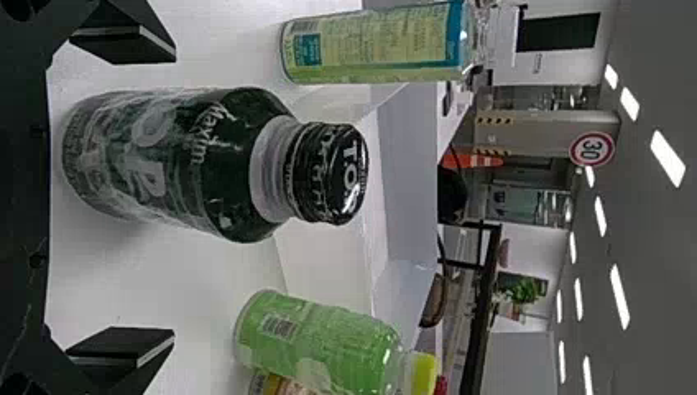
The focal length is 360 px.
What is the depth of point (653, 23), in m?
5.18
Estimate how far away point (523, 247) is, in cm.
890.7
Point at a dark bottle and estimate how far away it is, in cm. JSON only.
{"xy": [201, 160], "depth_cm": 12.1}
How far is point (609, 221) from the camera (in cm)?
602.8
